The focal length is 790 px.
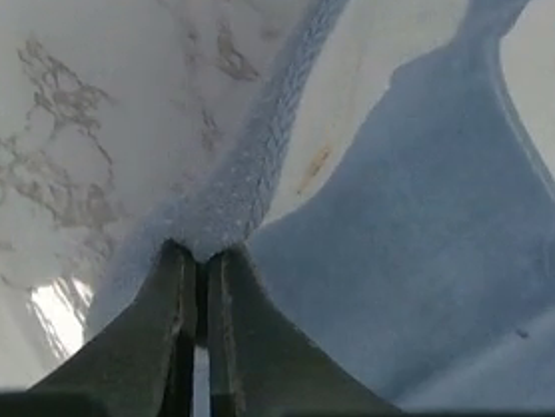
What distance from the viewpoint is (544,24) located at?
1.266 feet

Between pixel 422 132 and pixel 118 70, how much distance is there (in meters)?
0.147

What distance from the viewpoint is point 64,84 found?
35.3cm

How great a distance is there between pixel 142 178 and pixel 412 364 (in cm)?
15.6

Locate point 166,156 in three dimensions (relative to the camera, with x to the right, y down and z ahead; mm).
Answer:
(-52, -25, 363)

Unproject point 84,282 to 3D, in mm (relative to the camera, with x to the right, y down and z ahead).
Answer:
(-90, 34, 362)

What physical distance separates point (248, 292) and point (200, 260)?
1.8cm

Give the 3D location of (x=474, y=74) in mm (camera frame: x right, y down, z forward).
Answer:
(94, -65, 383)

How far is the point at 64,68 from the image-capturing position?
1.156ft

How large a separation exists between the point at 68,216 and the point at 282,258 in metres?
0.103

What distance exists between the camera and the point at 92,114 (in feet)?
1.168

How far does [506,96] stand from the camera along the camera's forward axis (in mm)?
385

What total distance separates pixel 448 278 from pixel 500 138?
0.072 m

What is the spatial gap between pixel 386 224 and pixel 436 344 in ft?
0.203

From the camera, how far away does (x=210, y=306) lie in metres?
0.108

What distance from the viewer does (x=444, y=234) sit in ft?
1.261

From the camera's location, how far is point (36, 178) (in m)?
0.354

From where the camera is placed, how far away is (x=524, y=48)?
0.385m
